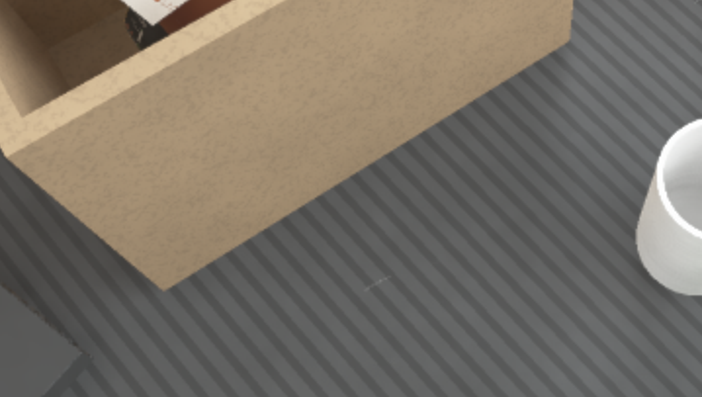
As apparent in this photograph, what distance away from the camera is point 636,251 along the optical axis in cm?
65.1

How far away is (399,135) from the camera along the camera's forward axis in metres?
0.68

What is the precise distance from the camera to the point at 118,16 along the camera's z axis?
2.467 feet

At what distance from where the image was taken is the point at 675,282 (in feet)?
2.05

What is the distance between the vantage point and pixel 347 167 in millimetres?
679

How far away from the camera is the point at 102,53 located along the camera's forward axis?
2.440 ft

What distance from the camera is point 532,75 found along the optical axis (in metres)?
0.70

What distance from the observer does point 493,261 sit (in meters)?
0.66
